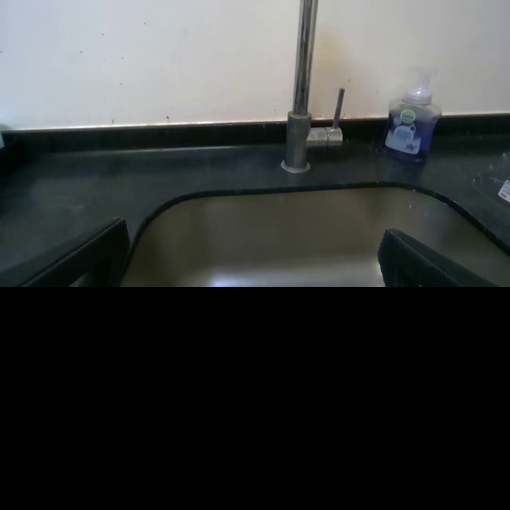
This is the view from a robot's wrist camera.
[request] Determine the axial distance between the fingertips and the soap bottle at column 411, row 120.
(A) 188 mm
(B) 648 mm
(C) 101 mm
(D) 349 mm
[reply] (D)
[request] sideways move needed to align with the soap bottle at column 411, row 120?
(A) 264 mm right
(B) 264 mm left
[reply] (A)
